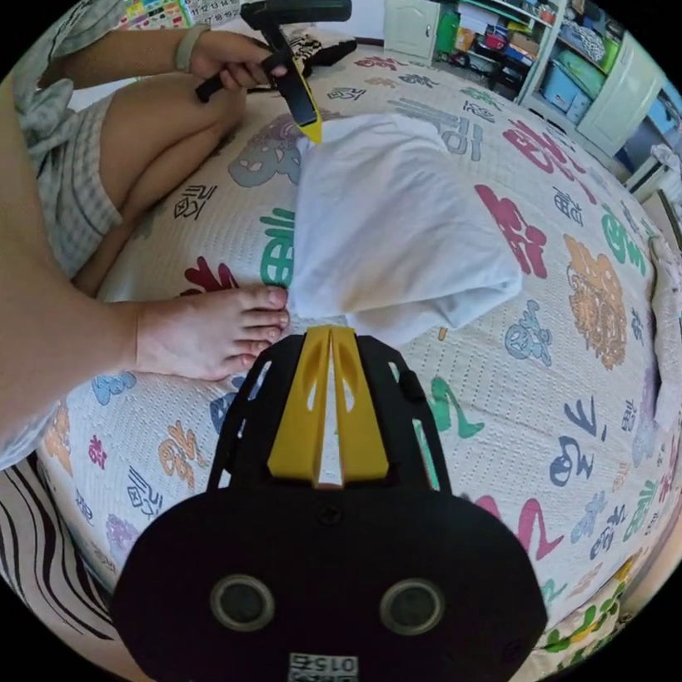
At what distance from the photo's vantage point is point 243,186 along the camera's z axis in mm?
245

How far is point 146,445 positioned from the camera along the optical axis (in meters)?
0.201

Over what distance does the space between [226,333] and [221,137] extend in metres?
0.313

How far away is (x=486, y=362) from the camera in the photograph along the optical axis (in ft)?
0.625

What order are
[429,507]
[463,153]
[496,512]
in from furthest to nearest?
[463,153] > [496,512] > [429,507]

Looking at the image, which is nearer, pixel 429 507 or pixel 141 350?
pixel 429 507

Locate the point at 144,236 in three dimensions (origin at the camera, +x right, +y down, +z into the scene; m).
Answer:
(-0.305, -0.161, 0.264)

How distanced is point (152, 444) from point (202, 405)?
0.089m

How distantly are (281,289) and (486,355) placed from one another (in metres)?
0.210

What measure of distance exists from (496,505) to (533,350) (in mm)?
155

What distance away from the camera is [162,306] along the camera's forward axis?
0.643 ft

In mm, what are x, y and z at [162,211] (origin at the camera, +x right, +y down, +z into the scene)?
(-275, -199, 264)

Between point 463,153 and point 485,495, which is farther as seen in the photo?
point 463,153

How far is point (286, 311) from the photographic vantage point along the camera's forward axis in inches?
9.09

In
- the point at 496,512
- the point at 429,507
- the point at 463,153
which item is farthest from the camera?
the point at 463,153

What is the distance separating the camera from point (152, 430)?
0.205 meters

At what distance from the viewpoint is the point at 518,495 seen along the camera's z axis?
166 millimetres

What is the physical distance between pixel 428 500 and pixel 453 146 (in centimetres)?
39.0

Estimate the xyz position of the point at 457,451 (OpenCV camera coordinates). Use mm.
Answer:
(102, 97, 178)

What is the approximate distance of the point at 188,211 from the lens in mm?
254

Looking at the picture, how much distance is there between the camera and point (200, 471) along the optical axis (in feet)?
0.637

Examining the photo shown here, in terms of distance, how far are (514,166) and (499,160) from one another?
0.089 ft

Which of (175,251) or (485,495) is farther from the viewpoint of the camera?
(175,251)
